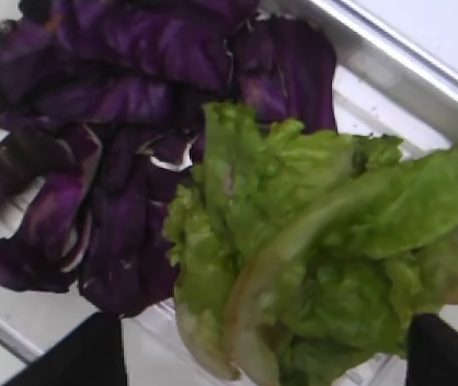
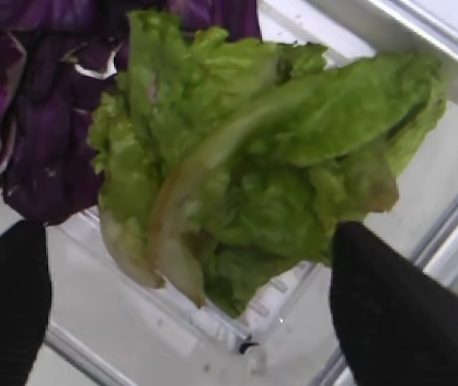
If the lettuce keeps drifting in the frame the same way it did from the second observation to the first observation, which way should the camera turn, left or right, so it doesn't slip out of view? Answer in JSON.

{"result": "right"}

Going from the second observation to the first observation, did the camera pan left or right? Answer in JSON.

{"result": "left"}

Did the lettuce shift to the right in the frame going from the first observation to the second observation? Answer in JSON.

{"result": "no"}

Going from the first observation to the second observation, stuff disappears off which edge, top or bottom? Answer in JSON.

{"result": "top"}

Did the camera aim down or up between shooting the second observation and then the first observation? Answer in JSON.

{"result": "up"}

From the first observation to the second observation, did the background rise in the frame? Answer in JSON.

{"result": "yes"}

